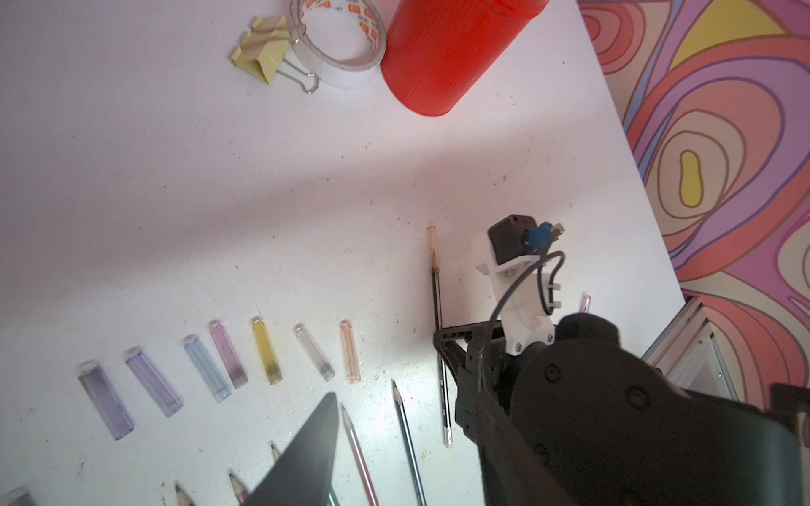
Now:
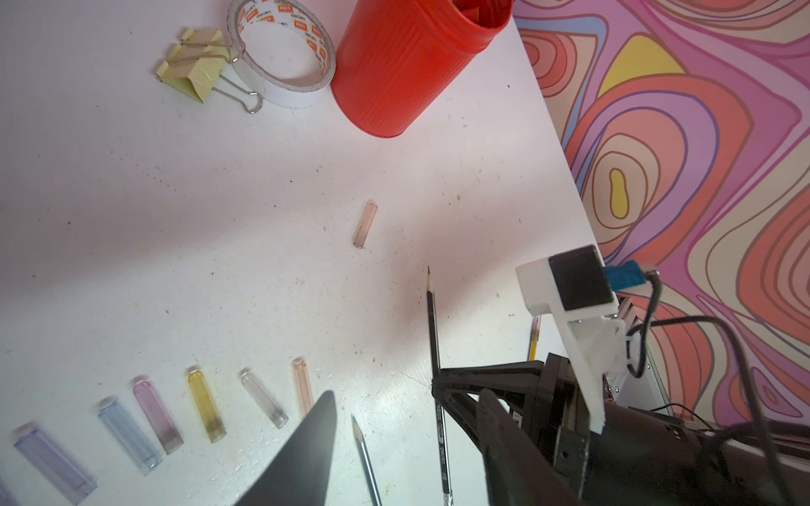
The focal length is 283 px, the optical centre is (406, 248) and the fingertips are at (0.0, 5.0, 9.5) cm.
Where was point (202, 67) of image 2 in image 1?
[268, 52]
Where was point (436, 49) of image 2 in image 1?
[487, 17]
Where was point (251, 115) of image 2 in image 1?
[308, 95]
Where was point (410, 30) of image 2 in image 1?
[459, 2]
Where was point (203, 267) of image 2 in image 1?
[266, 231]
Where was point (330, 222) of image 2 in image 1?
[376, 196]
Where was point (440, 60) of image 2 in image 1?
[490, 29]
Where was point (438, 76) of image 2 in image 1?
[487, 47]
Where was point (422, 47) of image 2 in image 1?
[472, 17]
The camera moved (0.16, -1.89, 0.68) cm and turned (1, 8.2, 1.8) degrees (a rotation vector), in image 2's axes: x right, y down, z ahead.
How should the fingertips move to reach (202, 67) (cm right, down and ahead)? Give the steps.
In image 1: (268, 52)
Lens distortion: small, but non-square pixels can throw off triangulation
Depth by eye ~ 21.8 cm
Right of the camera ~ -15.8 cm
Down from the camera ~ -13.1 cm
From the fingertips = (right, down, depth) - fingertips = (-15.8, -13.1, 21.8) - (0.0, 5.0, 9.5) = (-15.8, -18.1, 12.3) cm
Between the fingers? no
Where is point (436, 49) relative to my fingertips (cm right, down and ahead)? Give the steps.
In image 1: (487, 17)
Lens distortion: small
Corrected for the turn = (487, 17) rotated by (-1, -8.2, -1.8) degrees = (437, 30)
Parallax in y = 30 - 49 = -19 px
Pixels from centre = 30 - 248 = -218 px
Depth = (focal length * move down - pixels from centre * move ahead) / parallax = (283 * (-1.89) - (-218) * 0.68) / (-19) = (-534.87 - (-148.24)) / (-19) = -386.63 / (-19) = 20.3 cm
Right of the camera ~ 2.2 cm
Down from the camera ~ -13.3 cm
From the fingertips = (right, down, depth) - fingertips = (2.2, -13.3, 20.3) - (0.0, 5.0, 9.5) = (2.2, -18.3, 10.8) cm
Between the fingers? no
